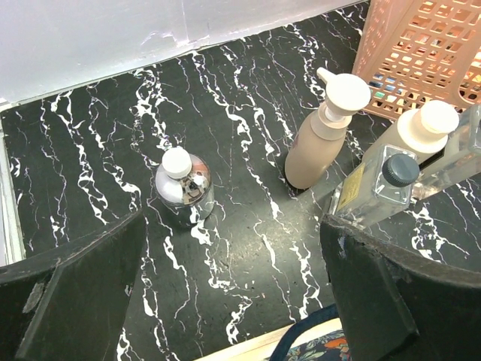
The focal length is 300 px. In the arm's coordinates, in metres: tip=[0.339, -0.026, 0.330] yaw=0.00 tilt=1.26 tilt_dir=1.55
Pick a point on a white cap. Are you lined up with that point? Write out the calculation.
White cap: at (176, 159)
Spot straight below the gripper: (222, 274)
Error right in the picture ≈ -0.055 m
Error up in the picture ≈ 0.106 m
Picture right, in the arm's axes = (cos(yaw), sin(yaw)) = (cos(0.00), sin(0.00)) = (1.000, 0.000)
Picture up, in the arm's axes = (-sin(yaw), cos(yaw)) = (0.000, 1.000)
Move = error right × picture right + error up × picture up = -0.055 × (1.000, 0.000) + 0.106 × (0.000, 1.000) = (-0.055, 0.106) m
Target = tip + move = (0.339, -0.026) + (-0.055, 0.106) = (0.284, 0.080) m
Length of the move = √((-0.055)² + 0.106²) = 0.119 m
Lined up (within 0.02 m)? 0.119 ≥ 0.02, so no
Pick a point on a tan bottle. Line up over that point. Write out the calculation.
Tan bottle: at (319, 139)
Spot straight below the gripper: (222, 274)
Error right in the picture ≈ 0.117 m
Error up in the picture ≈ 0.152 m
Picture right, in the arm's axes = (cos(yaw), sin(yaw)) = (cos(0.00), sin(0.00)) = (1.000, 0.000)
Picture up, in the arm's axes = (-sin(yaw), cos(yaw)) = (0.000, 1.000)
Move = error right × picture right + error up × picture up = 0.117 × (1.000, 0.000) + 0.152 × (0.000, 1.000) = (0.117, 0.152) m
Target = tip + move = (0.339, -0.026) + (0.117, 0.152) = (0.456, 0.126) m
Length of the move = √(0.117² + 0.152²) = 0.192 m
Lined up before the move (within 0.02 m)? 0.192 ≥ 0.02, so no
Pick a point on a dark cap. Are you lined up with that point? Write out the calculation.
Dark cap: at (400, 168)
Spot straight below the gripper: (222, 274)
Error right in the picture ≈ 0.186 m
Error up in the picture ≈ 0.094 m
Picture right, in the arm's axes = (cos(yaw), sin(yaw)) = (cos(0.00), sin(0.00)) = (1.000, 0.000)
Picture up, in the arm's axes = (-sin(yaw), cos(yaw)) = (0.000, 1.000)
Move = error right × picture right + error up × picture up = 0.186 × (1.000, 0.000) + 0.094 × (0.000, 1.000) = (0.186, 0.094) m
Target = tip + move = (0.339, -0.026) + (0.186, 0.094) = (0.525, 0.068) m
Length of the move = √(0.186² + 0.094²) = 0.208 m
Lined up (within 0.02 m)? 0.208 ≥ 0.02, so no
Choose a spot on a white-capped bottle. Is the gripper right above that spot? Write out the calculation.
White-capped bottle: at (419, 131)
Spot straight below the gripper: (222, 274)
Error right in the picture ≈ 0.250 m
Error up in the picture ≈ 0.165 m
Picture right, in the arm's axes = (cos(yaw), sin(yaw)) = (cos(0.00), sin(0.00)) = (1.000, 0.000)
Picture up, in the arm's axes = (-sin(yaw), cos(yaw)) = (0.000, 1.000)
Move = error right × picture right + error up × picture up = 0.250 × (1.000, 0.000) + 0.165 × (0.000, 1.000) = (0.250, 0.165) m
Target = tip + move = (0.339, -0.026) + (0.250, 0.165) = (0.589, 0.139) m
Length of the move = √(0.250² + 0.165²) = 0.300 m
Lined up (within 0.02 m)? 0.300 ≥ 0.02, so no
